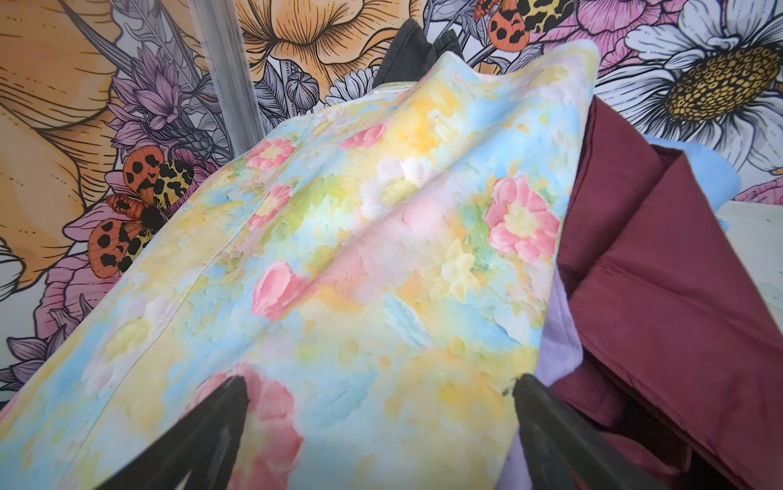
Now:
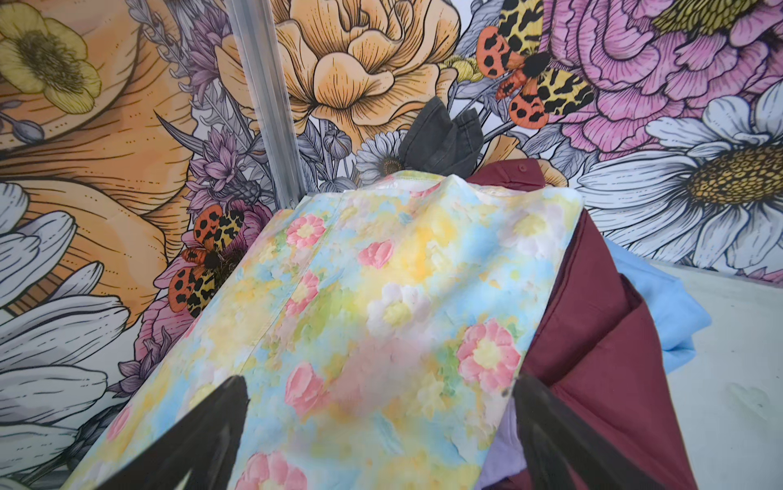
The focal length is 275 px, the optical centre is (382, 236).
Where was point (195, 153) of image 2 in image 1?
[120, 70]
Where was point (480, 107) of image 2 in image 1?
[458, 29]
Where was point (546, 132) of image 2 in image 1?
[527, 55]
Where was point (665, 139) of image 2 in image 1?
[644, 51]
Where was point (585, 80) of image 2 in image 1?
out of view
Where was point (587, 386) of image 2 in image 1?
[639, 252]
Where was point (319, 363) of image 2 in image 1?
[300, 261]
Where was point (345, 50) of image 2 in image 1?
out of view
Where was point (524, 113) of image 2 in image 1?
[504, 33]
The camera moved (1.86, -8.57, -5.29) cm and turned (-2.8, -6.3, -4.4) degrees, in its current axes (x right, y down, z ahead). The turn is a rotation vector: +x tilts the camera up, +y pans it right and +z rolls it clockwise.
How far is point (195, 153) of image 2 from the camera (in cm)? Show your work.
Match in image 1: (120, 70)
Lens distortion: small, but non-square pixels can throw off triangulation
Depth by eye ≈ 33.3 cm
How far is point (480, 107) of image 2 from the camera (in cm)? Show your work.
Match in image 1: (458, 29)
Lens distortion: small, but non-square pixels can throw off triangulation
Depth by eye ≈ 37.4 cm
